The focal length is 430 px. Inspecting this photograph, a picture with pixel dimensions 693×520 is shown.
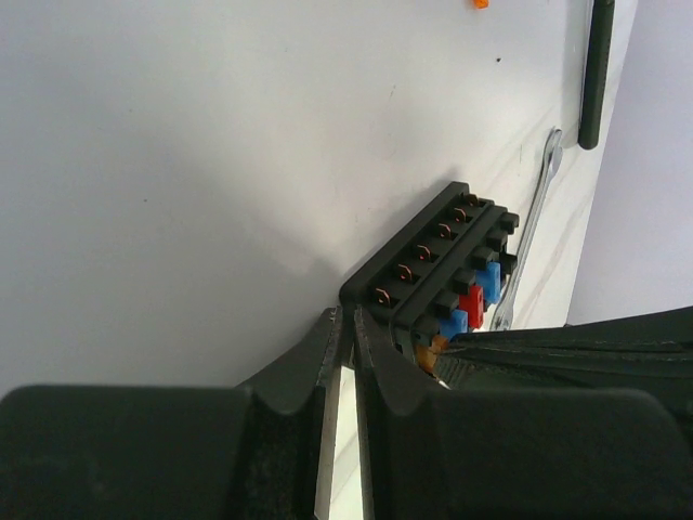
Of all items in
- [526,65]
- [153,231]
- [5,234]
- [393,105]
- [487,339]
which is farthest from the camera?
[526,65]

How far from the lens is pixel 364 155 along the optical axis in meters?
0.144

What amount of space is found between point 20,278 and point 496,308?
0.295 metres

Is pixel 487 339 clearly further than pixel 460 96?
No

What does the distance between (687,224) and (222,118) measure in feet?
2.017

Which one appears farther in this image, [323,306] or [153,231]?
[323,306]

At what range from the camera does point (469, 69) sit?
19.1cm

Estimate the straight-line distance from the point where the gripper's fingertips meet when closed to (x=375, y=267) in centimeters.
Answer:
2.4

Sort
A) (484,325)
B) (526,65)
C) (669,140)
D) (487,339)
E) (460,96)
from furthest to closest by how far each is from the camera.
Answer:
(669,140)
(484,325)
(526,65)
(460,96)
(487,339)

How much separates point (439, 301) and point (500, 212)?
65 mm

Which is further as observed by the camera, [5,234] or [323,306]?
[323,306]

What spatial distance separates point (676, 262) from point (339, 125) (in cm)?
58.4

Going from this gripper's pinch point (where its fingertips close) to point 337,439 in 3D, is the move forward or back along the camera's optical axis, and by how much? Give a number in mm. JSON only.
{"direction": "forward", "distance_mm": 24}

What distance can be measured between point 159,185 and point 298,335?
68 mm

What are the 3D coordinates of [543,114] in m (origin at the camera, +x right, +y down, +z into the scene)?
(0.139, -0.104, 0.297)

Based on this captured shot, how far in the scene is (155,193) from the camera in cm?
9.0

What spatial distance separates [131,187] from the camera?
8.6 cm

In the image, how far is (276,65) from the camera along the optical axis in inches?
4.20

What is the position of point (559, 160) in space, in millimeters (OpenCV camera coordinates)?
(175, -83, 346)

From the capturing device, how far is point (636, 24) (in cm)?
50.2

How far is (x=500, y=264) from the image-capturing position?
0.184 m

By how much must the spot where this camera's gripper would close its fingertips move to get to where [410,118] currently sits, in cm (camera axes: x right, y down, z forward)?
(3.1, -7.3, 1.2)

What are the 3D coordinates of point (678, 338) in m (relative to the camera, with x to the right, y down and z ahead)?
(0.071, 0.016, 0.090)

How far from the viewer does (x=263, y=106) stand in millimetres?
107

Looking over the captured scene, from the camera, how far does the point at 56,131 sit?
7.3cm

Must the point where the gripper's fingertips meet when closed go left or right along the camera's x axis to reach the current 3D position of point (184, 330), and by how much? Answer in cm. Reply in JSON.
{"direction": "left", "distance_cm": 3.3}
